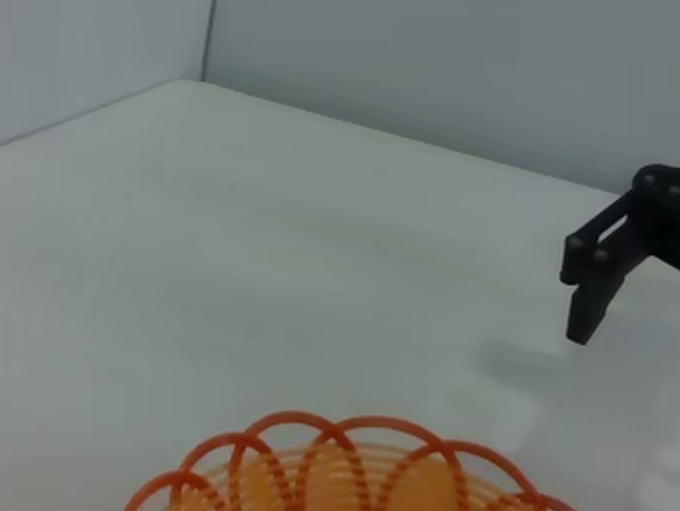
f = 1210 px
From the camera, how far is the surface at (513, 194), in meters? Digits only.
0.867
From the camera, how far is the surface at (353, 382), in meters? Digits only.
0.553
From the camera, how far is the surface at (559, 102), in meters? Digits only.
0.919
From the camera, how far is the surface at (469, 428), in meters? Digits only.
0.540
